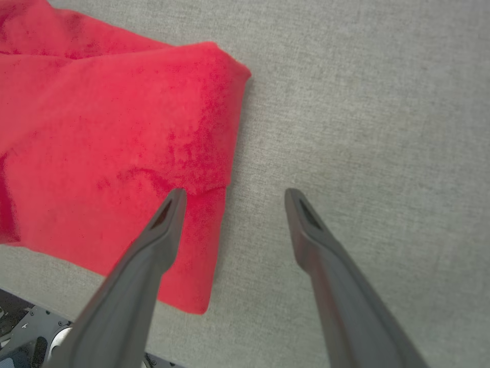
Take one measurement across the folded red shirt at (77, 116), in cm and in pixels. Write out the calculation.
Actual size ≈ 15.3 cm
Edges: (43, 252), (102, 22)
Apparent size = √((102 - 43)² + (252 - 22)²) = 237 px
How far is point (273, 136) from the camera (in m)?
0.15
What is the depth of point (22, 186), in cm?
14.4
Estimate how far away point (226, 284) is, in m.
0.16
